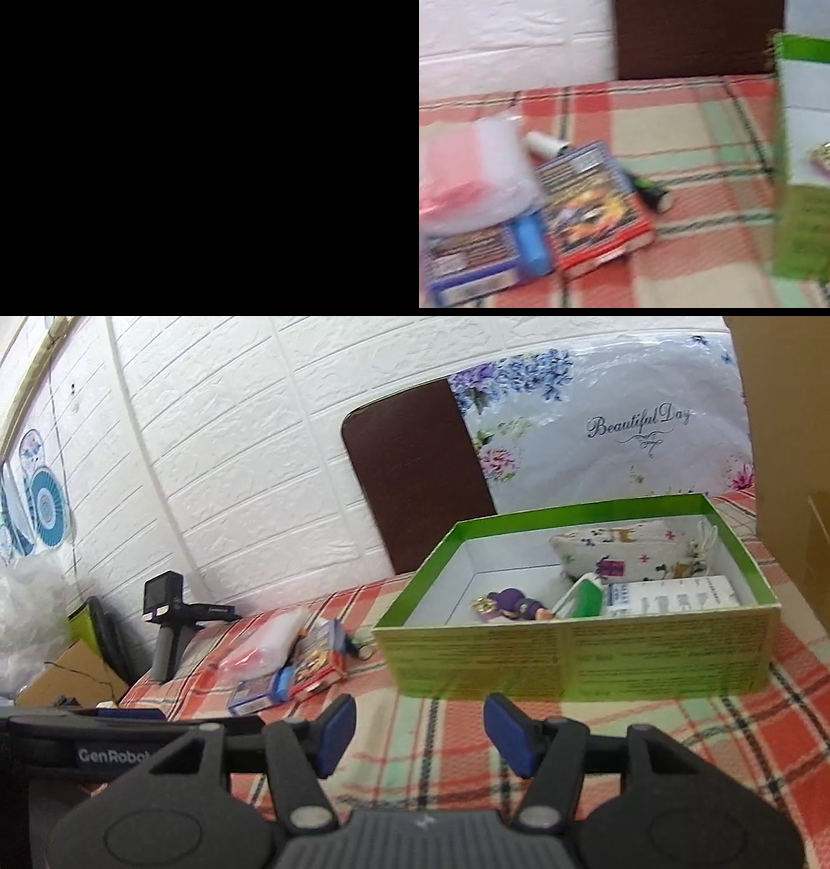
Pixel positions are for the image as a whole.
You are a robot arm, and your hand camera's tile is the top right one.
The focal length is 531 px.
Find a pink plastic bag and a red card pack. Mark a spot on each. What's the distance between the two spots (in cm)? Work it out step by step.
Pink plastic bag: pixel (462, 177), depth ~ 29.3 cm
Red card pack: pixel (592, 208), depth ~ 31.0 cm
Offset in the image plane ~ 7.8 cm
Depth offset = 31.0 - 29.3 = 1.7 cm
Straight-line distance = sqrt(offset in the image plane**2 + depth offset**2) = sqrt(7.8**2 + 1.7**2) = 8.0 cm
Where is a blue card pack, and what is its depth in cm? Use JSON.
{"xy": [475, 255], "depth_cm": 28.7}
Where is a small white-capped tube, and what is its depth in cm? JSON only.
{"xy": [544, 145], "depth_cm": 38.5}
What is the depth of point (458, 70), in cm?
49.5
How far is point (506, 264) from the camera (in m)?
0.282
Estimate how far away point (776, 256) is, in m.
0.282
